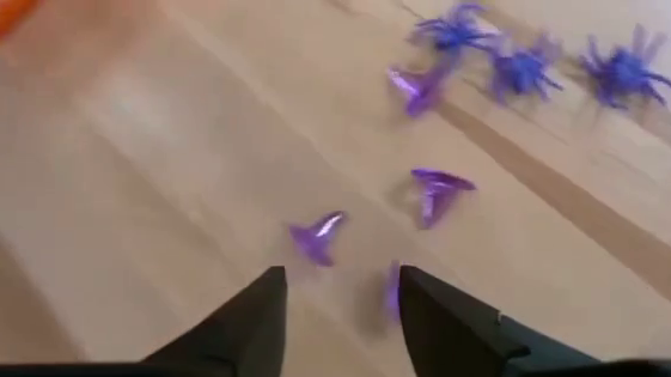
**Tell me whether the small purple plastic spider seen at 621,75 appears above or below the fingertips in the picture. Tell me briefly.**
The small purple plastic spider seen at 621,75 appears above the fingertips in the picture.

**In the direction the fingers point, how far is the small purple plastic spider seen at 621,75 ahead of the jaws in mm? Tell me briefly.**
Something like 60 mm.

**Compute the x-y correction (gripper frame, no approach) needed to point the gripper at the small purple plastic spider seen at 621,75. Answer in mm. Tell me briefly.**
Move 107 mm right and 54 mm up.

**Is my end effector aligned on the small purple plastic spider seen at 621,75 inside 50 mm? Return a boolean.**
false

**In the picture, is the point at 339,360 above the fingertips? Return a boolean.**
False.

